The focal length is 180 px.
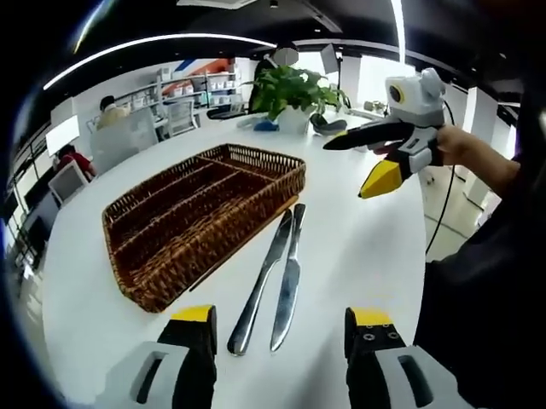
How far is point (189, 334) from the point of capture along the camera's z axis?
65mm

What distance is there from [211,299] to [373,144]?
0.296m

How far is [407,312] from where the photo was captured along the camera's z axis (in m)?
0.155

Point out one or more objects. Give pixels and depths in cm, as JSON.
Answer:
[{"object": "brown wicker tray", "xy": [213, 249], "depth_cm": 20.2}, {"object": "potted green plant", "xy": [293, 89], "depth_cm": 53.1}]

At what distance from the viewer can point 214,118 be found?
1705mm

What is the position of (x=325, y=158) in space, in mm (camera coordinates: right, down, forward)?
(123, -177, 486)

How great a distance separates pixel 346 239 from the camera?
0.249m

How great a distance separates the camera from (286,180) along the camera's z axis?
283mm

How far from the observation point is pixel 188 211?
0.795ft

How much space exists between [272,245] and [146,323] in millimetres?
196

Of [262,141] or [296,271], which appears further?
[262,141]

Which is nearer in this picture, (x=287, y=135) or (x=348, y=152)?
(x=348, y=152)

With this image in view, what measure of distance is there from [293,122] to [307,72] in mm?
230

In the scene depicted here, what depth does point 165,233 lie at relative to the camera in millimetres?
219

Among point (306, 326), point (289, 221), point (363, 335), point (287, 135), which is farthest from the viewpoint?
point (287, 135)

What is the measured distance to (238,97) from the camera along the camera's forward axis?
4.008 meters

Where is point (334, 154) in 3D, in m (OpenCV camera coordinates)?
(0.161, -0.200, 0.512)

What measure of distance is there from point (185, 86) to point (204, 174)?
452.3cm
